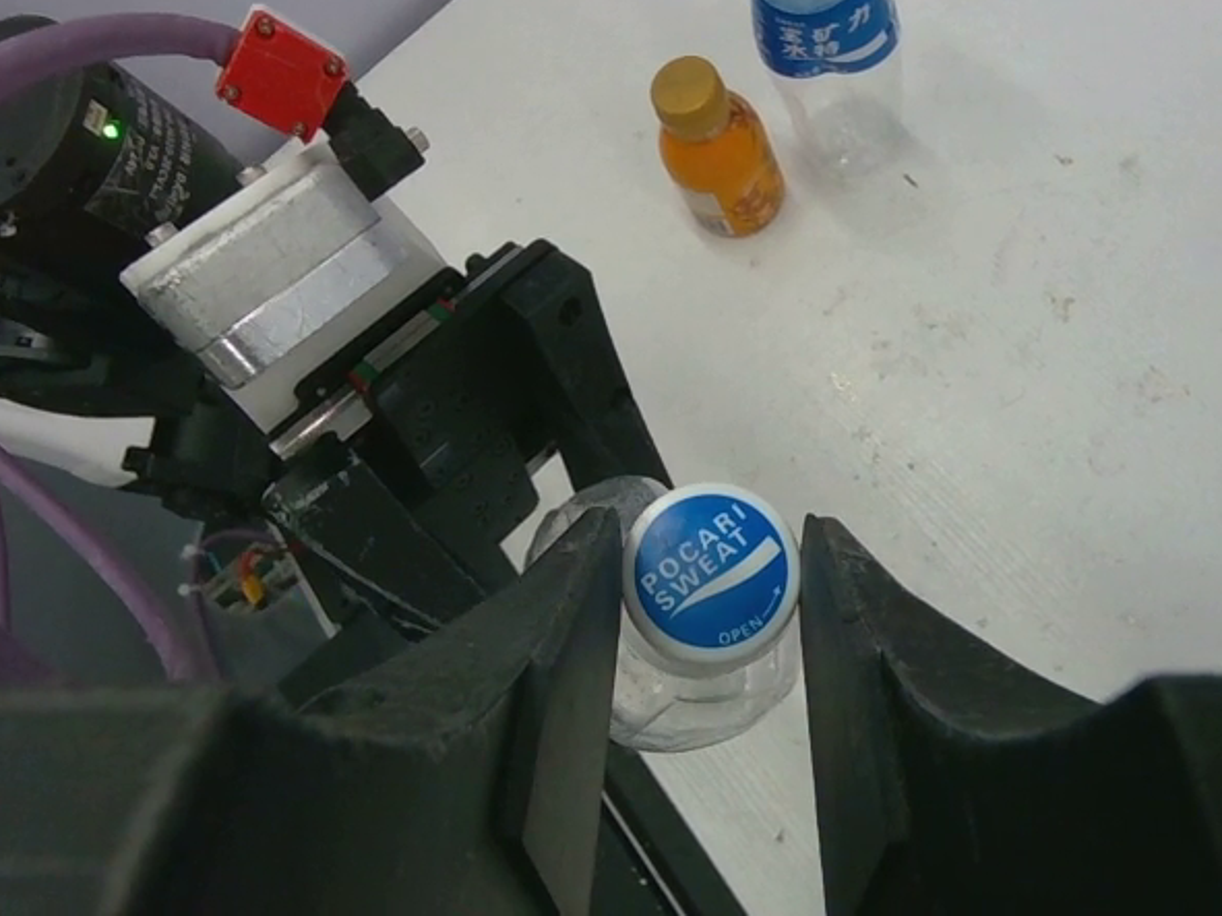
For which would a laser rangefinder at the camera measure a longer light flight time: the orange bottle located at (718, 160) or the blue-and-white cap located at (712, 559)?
the orange bottle

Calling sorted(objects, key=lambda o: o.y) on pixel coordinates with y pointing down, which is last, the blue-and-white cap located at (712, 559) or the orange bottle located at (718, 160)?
the blue-and-white cap

